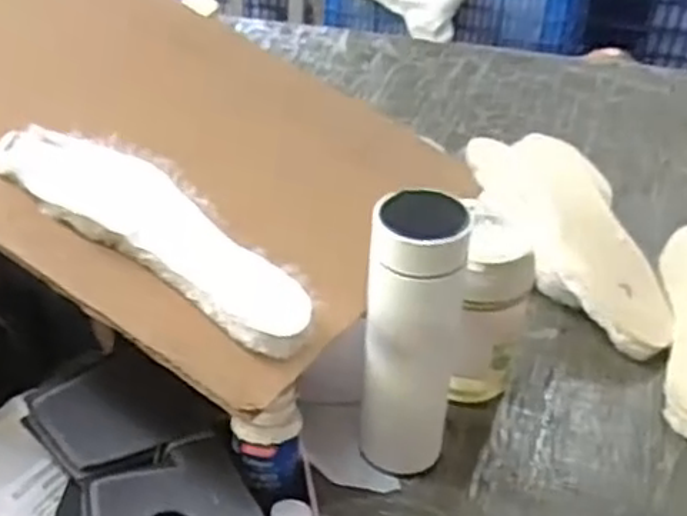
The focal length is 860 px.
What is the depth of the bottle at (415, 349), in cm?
61.7
